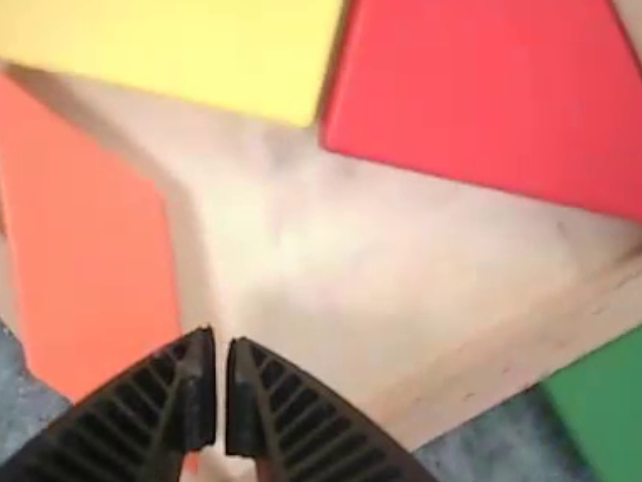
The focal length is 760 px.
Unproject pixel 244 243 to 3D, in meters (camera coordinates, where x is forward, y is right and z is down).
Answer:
(0.139, -0.014, 0.000)

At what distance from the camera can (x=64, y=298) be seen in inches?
5.20

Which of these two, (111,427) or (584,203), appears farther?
(584,203)

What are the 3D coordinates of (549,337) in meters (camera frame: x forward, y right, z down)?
(0.144, 0.042, 0.018)

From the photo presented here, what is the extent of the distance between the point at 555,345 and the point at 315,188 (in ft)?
0.17

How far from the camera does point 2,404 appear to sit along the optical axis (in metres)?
0.15

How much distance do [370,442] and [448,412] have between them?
51mm

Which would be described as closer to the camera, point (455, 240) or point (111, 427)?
point (111, 427)

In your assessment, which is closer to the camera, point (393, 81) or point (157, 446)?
point (157, 446)

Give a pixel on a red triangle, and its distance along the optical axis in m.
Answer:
[489,51], 0.124 m

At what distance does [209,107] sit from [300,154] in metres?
0.02

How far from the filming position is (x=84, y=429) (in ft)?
0.32

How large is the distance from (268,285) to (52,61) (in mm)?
55

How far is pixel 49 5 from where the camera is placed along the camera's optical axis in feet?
0.38

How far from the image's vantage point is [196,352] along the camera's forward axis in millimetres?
115

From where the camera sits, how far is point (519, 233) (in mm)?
145

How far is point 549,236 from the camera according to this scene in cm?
14.5

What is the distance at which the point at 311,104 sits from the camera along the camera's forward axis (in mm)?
123
